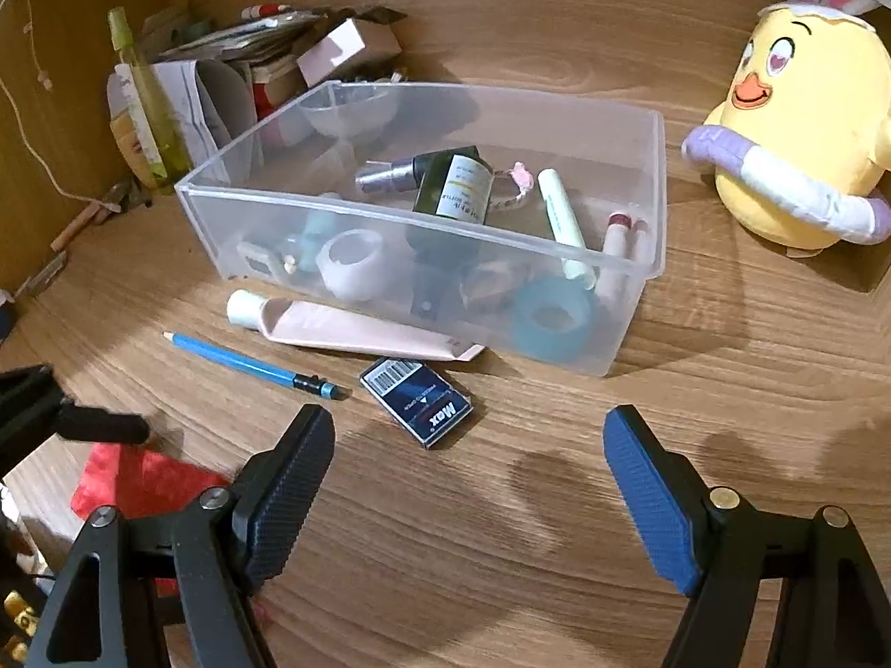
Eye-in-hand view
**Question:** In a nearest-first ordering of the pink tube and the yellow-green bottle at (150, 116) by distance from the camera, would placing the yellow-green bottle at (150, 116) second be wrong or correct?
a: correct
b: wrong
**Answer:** a

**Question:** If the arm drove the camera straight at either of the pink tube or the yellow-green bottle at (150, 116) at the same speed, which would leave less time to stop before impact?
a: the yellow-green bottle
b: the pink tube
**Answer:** b

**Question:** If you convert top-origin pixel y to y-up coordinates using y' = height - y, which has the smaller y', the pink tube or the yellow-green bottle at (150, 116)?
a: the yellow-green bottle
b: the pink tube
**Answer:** b

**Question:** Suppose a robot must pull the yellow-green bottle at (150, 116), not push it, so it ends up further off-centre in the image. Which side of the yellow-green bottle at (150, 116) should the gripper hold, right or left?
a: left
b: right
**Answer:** a

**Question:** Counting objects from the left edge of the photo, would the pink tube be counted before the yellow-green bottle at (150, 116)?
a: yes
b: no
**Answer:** b

